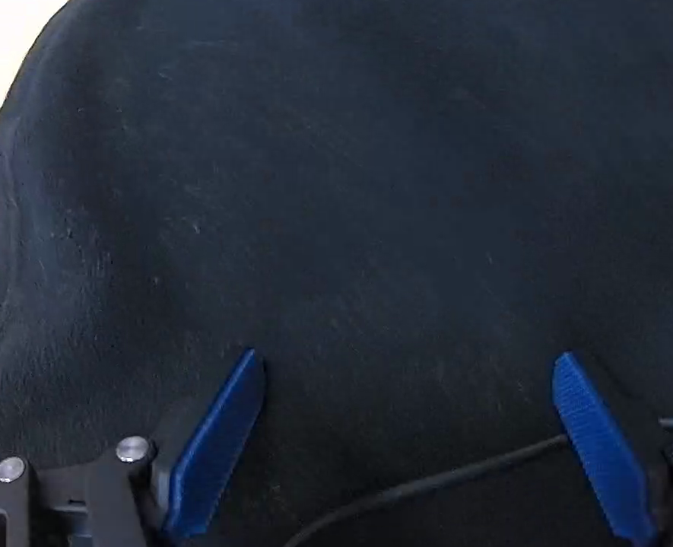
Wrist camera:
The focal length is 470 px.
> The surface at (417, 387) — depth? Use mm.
About 115 mm
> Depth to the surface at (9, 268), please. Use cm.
About 14.9 cm
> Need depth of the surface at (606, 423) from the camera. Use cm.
About 8.1 cm
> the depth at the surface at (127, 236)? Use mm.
About 139 mm
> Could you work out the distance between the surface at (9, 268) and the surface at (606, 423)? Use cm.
About 19.6 cm
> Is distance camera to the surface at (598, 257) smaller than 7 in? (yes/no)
Yes
